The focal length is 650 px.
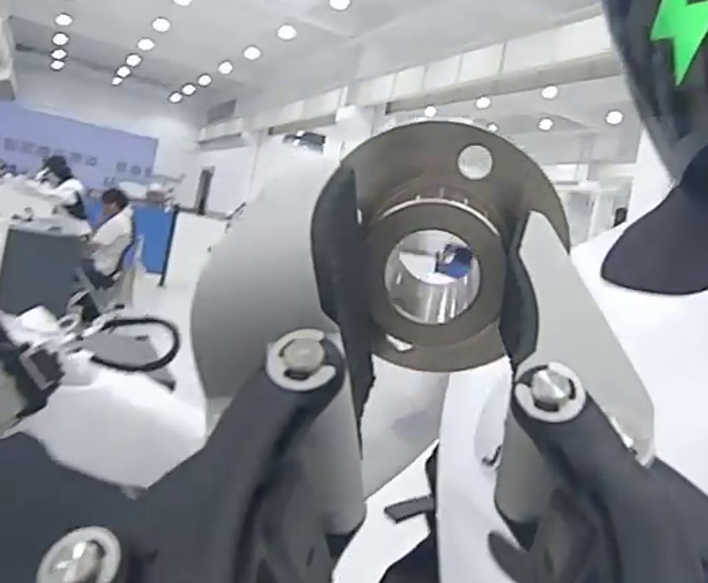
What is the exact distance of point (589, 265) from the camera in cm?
35.8

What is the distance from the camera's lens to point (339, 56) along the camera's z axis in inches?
333.97

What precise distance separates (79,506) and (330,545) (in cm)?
128.4

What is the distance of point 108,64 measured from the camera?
8.17 meters

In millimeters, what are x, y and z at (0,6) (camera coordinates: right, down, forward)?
(-4220, -3390, 7722)

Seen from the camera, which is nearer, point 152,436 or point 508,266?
point 508,266

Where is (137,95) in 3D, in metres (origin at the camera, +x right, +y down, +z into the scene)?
(-2.749, -2.487, 8.269)

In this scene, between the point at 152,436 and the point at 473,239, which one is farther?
the point at 152,436

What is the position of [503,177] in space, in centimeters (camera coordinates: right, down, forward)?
(3.1, -2.3, 12.9)

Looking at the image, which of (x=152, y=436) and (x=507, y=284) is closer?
(x=507, y=284)

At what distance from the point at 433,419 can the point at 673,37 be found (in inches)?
13.99

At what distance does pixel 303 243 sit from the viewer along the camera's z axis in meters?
0.11

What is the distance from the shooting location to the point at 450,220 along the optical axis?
13.0cm

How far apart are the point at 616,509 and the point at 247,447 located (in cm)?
4.6

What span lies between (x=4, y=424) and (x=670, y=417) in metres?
0.40

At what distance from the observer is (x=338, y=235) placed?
12.5 cm

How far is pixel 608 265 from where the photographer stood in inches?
13.62

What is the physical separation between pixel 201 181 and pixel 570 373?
8329 millimetres

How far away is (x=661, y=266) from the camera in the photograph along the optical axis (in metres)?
0.32

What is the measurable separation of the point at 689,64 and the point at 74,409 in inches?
20.98

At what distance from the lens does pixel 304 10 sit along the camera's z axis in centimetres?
795.7
